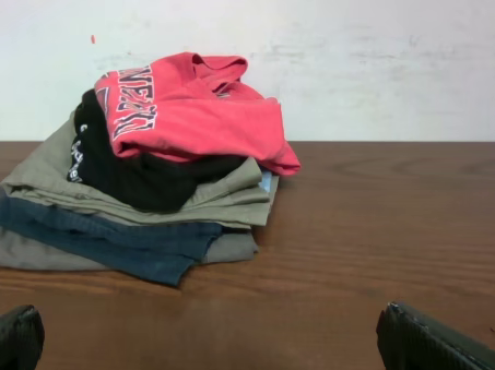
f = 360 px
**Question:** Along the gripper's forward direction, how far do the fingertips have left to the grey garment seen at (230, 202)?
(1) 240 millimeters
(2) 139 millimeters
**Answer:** 1

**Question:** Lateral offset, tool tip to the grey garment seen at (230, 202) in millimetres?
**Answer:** 18 millimeters to the right

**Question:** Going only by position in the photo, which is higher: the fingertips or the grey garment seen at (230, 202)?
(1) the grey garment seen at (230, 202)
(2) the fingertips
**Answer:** 1

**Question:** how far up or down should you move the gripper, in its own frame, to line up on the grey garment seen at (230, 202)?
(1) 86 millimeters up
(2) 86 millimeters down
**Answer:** 2

